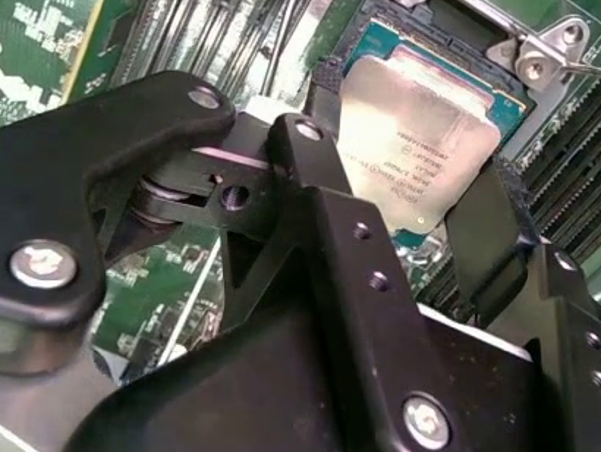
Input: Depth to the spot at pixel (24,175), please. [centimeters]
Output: Around 7.4 cm
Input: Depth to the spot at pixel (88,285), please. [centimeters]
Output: Around 6.6 cm
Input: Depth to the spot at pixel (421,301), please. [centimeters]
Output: Around 20.6 cm
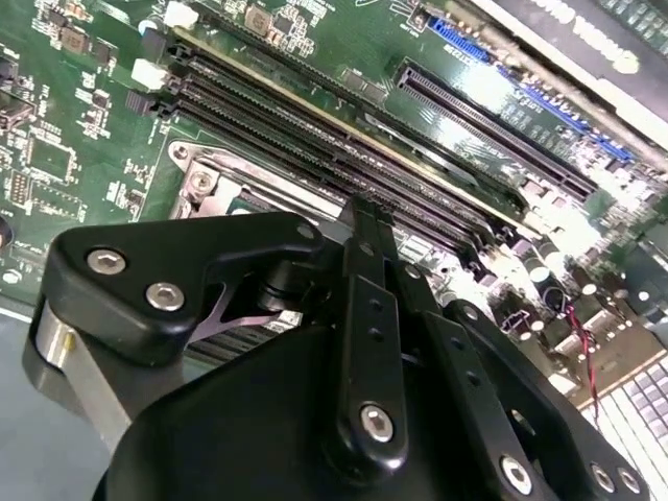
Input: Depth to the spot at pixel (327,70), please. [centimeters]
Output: Around 14.5 cm
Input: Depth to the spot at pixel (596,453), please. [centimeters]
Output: Around 8.1 cm
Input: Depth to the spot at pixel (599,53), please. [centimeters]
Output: Around 7.7 cm
